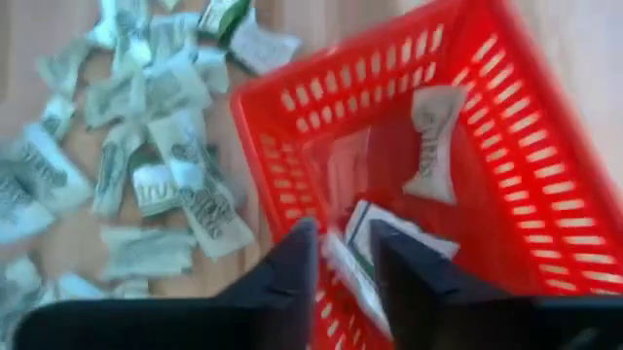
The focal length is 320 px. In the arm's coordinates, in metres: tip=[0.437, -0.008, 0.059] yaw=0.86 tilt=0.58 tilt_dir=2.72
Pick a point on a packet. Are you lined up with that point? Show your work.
Packet: at (352, 250)
Going straight down, the gripper lands at: (357, 231)
Gap right in the picture ≈ -0.002 m
Gap up in the picture ≈ -0.010 m
Picture right, in the arm's axes = (cos(yaw), sin(yaw)) = (cos(0.86), sin(0.86)) = (0.652, 0.758)
Picture up, in the arm's axes = (-sin(yaw), cos(yaw)) = (-0.758, 0.652)
Move = gap right × picture right + gap up × picture up = -0.002 × (0.652, 0.758) + (-0.010) × (-0.758, 0.652) = (0.006, -0.008) m
Target = tip + move = (0.437, -0.008) + (0.006, -0.008) = (0.443, -0.016) m
Length of the move = √(0.006² + (-0.008)²) = 0.010 m
Lined up (within 0.02 m)? 0.010 < 0.02, so yes
